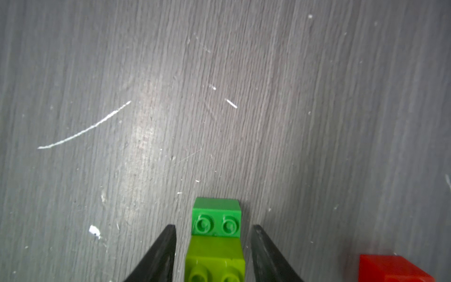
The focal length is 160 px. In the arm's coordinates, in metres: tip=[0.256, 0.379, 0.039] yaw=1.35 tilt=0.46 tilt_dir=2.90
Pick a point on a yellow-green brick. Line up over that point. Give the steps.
Yellow-green brick: pixel (214, 259)
Going straight down, the gripper lands at: (218, 230)
Error right in the image ~ -0.003 m
Error up in the image ~ -0.007 m
Image right, in the arm's axes = (cos(yaw), sin(yaw)) = (cos(1.35), sin(1.35)) = (0.219, 0.976)
Image up, in the arm's axes = (-sin(yaw), cos(yaw)) = (-0.976, 0.219)
Move = error right * image right + error up * image up = -0.003 * (0.219, 0.976) + (-0.007) * (-0.976, 0.219) = (0.006, -0.004) m
New position = tip + move = (0.256, 0.379) + (0.006, -0.004) = (0.262, 0.375) m
Length of the move = sqrt(0.006**2 + (-0.004)**2) = 0.007 m
Lined up already (within 0.02 m)? 0.007 < 0.02, so yes
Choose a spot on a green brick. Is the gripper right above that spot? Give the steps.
Green brick: pixel (216, 217)
Going straight down, the gripper lands at: (218, 230)
Error right in the image ~ -0.001 m
Error up in the image ~ 0.006 m
Image right, in the arm's axes = (cos(yaw), sin(yaw)) = (cos(1.35), sin(1.35)) = (0.219, 0.976)
Image up, in the arm's axes = (-sin(yaw), cos(yaw)) = (-0.976, 0.219)
Move = error right * image right + error up * image up = -0.001 * (0.219, 0.976) + 0.006 * (-0.976, 0.219) = (-0.006, 0.000) m
New position = tip + move = (0.256, 0.379) + (-0.006, 0.000) = (0.250, 0.379) m
Length of the move = sqrt((-0.006)**2 + 0.000**2) = 0.006 m
Lined up (within 0.02 m)? 0.006 < 0.02, so yes
